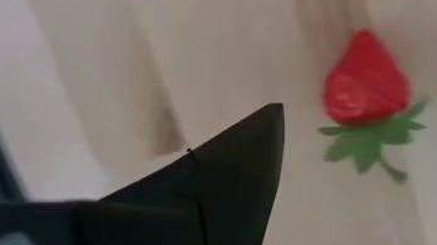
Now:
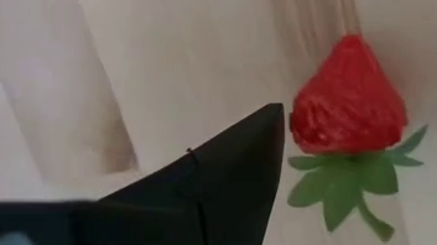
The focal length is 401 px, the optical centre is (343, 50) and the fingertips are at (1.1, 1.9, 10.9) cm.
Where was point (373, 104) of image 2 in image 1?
[388, 79]
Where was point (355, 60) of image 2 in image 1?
[371, 47]
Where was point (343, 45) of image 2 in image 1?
[359, 37]
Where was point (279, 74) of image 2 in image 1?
[306, 63]
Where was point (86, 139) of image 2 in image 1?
[138, 127]
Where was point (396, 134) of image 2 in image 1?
[404, 103]
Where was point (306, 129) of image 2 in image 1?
[338, 100]
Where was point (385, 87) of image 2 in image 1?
[394, 68]
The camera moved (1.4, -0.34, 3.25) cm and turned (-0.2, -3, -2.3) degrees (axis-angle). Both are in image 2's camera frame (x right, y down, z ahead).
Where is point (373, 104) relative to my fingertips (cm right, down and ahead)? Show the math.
In image 1: (388, 79)
Lens distortion: small
With the camera's turn undone = (388, 79) rotated by (0.2, 3, 2.3) degrees = (408, 80)
Shift in x = 408 − 373 = 35 px
Pixels from centre = 408 − 343 = 65 px
Depth = (focal length × move right − pixels from centre × move ahead) ÷ shift = (401 × 1.4 − 65 × 3.25) ÷ 35 = (561.4 − 211.25) ÷ 35 = 350.15 ÷ 35 = 10.0 cm
Right of the camera = (x − centre x) × depth ÷ focal length = (373 − 343) × 10.0 ÷ 401 = 0.7 cm
Down from the camera = (y − centre y) × depth ÷ focal length = (104 − 50) × 10.0 ÷ 401 = 1.3 cm
From the fingertips = (right, down, depth) − fingertips = (0.7, 1.3, 10.0) − (1.1, 1.9, 10.9) = (-0.4, -0.6, -0.9) cm
Between the fingers? yes
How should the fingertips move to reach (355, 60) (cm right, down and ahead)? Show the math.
In image 1: (371, 47)
Lens distortion: small
With the camera's turn undone = (371, 47) rotated by (0.2, 3, 2.3) degrees = (392, 47)
Shift in x = 392 − 355 = 37 px
Pixels from centre = 392 − 343 = 49 px
Depth = (focal length × move right − pixels from centre × move ahead) ÷ shift = (401 × 1.4 − 49 × 3.25) ÷ 37 = (561.4 − 159.25) ÷ 37 = 402.15 ÷ 37 = 10.9 cm
Right of the camera = (x − centre x) × depth ÷ focal length = (355 − 343) × 10.9 ÷ 401 = 0.3 cm
Down from the camera = (y − centre y) × depth ÷ focal length = (60 − 50) × 10.9 ÷ 401 = 0.3 cm
From the fingertips = (right, down, depth) − fingertips = (0.3, 0.3, 10.9) − (1.1, 1.9, 10.9) = (-0.8, -1.6, 0.0) cm
Between the fingers? maybe
